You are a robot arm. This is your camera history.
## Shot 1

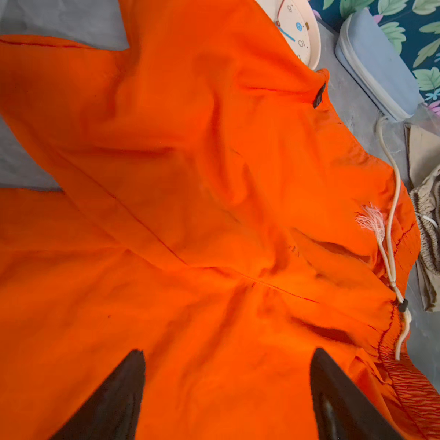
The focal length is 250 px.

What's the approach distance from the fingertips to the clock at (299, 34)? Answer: 302 mm
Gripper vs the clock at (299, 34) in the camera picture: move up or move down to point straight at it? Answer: up
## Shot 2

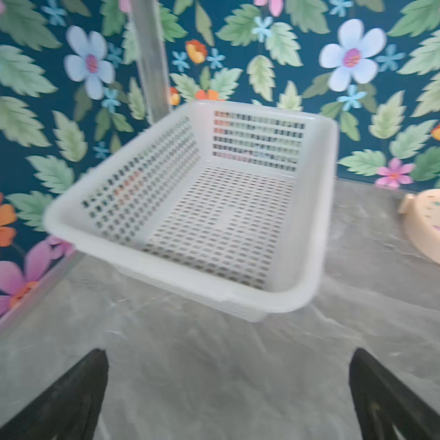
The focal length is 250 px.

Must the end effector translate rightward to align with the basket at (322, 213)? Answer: yep
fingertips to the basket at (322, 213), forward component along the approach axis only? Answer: 156 mm
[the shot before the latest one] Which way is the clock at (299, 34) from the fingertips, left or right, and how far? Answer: 89 mm to the right
